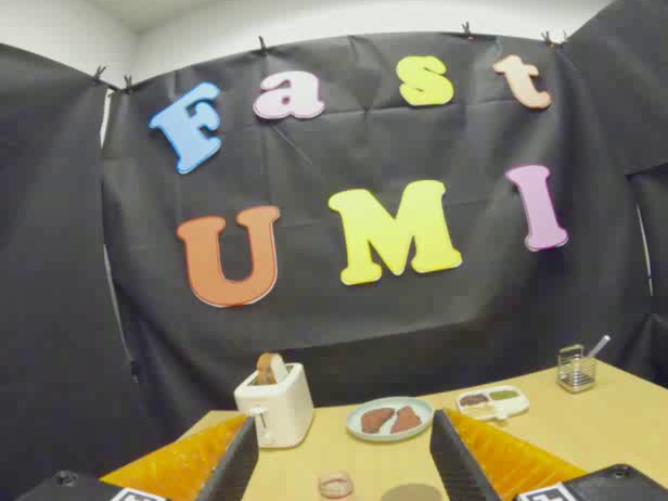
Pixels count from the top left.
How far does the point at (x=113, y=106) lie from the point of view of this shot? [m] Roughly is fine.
I'd say 1.09m.

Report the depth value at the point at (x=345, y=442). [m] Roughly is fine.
0.62m, roughly.

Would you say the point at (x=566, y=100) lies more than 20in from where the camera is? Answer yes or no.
yes

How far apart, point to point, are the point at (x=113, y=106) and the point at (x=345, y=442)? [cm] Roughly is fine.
The distance is about 150cm.

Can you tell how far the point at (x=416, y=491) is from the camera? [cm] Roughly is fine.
Depth: 41cm.

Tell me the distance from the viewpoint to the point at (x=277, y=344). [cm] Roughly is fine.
Roughly 94cm from the viewpoint.

